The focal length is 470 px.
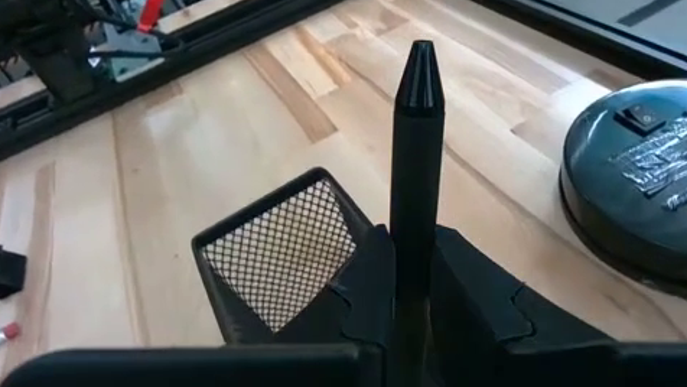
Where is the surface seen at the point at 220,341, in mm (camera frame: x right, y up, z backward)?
(-64, -78, -255)

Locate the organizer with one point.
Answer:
[287,254]

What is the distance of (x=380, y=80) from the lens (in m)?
0.39

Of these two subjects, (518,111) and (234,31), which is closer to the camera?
(518,111)

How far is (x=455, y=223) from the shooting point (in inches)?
10.42

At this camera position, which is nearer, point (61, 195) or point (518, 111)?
point (518, 111)

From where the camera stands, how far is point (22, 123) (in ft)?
1.51

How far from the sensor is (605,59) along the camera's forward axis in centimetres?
32.3

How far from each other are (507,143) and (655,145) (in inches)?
3.50

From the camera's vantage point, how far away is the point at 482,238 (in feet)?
0.83

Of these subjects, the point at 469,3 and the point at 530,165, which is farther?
the point at 469,3

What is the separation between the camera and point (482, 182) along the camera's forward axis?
279 millimetres

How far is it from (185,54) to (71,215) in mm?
198

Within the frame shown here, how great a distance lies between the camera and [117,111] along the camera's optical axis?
18.54 inches

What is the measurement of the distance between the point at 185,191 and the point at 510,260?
23.5 cm

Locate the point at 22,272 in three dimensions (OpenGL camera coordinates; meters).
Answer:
(-0.219, -0.053, -0.337)

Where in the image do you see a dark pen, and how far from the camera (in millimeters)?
(417, 162), 95 millimeters

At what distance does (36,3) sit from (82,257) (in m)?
0.23

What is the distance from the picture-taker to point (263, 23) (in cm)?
49.3
